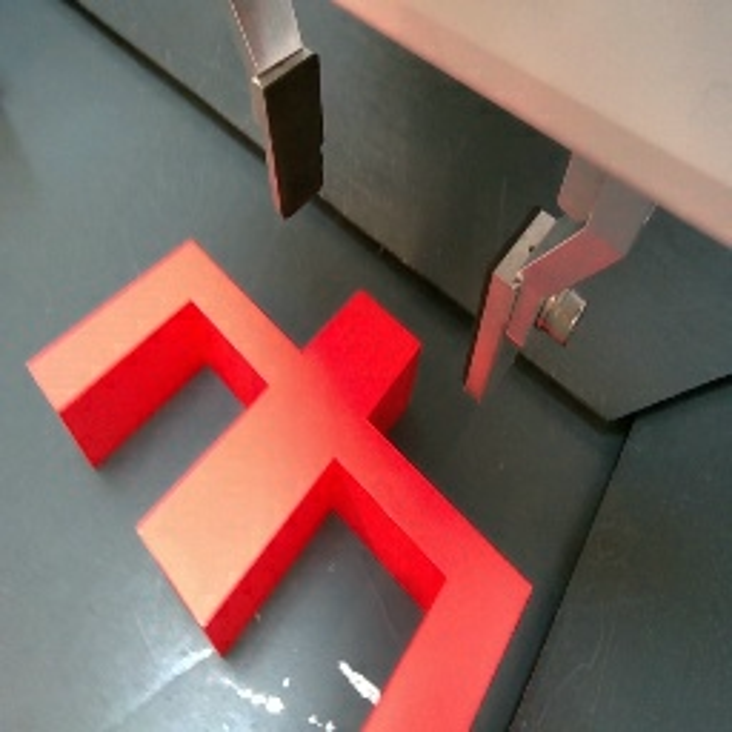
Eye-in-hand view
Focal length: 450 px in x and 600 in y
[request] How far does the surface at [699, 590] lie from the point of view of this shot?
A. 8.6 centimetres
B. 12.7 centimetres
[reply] B
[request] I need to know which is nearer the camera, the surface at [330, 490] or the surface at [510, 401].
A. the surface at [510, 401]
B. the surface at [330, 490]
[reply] B
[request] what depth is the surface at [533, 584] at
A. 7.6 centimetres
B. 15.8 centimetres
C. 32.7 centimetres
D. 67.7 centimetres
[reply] B
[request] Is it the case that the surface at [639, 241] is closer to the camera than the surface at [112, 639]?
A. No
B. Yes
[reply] A
